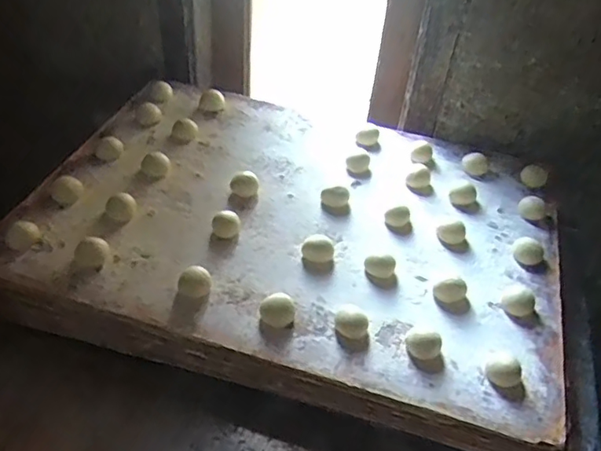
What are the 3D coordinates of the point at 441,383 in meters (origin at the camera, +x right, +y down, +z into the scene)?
(0.128, 0.143, 0.505)

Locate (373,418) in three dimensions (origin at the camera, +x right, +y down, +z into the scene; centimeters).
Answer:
(6.9, 18.1, 52.2)

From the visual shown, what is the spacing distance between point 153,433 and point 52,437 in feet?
0.296

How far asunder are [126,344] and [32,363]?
92mm

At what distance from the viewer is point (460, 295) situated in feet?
1.871

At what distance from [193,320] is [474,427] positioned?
0.897 feet

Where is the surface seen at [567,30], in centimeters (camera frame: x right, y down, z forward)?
(34.3, -25.1, 71.3)

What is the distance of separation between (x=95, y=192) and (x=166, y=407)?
278 millimetres

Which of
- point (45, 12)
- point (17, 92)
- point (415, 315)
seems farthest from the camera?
point (17, 92)

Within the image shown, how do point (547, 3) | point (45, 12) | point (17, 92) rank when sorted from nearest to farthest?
1. point (547, 3)
2. point (45, 12)
3. point (17, 92)

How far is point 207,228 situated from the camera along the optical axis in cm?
63.7

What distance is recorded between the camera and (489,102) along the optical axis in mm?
787

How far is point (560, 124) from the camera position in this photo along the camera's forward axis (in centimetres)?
76.8

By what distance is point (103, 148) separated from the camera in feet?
2.366

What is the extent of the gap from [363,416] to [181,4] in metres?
0.682

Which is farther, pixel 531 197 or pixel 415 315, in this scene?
pixel 531 197

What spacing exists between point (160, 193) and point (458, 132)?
0.444 meters

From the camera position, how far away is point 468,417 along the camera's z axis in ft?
1.591

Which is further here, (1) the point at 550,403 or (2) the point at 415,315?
(2) the point at 415,315

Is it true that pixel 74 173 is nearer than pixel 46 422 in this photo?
No

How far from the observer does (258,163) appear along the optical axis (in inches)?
29.54

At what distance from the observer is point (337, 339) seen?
53.2 centimetres

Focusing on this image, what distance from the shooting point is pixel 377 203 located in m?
0.685
